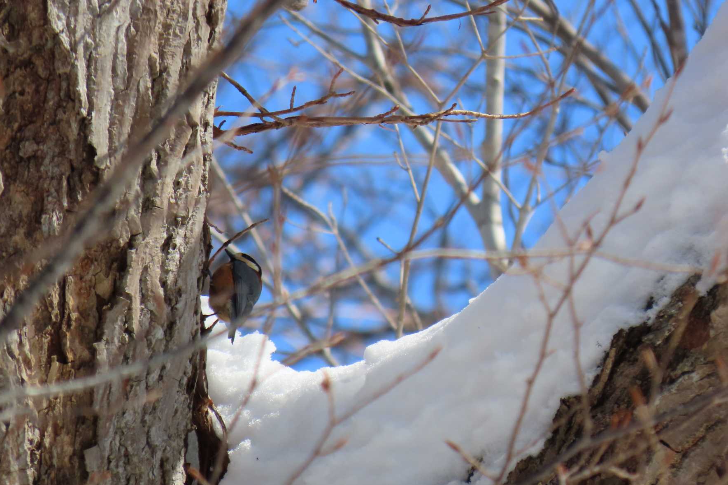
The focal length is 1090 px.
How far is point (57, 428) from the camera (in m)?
0.756
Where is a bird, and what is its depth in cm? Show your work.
Pixel: (235, 290)
Opposite edges: (231, 343), (243, 253)
Apparent size = √((243 − 231)² + (343 − 253)²) = 91 px
Physical size ≈ 9.0 cm
Distance = focal length × physical size / apparent size = 1090 × 9.0 / 91 = 107.8 cm
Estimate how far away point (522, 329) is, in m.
0.795
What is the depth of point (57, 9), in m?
0.715
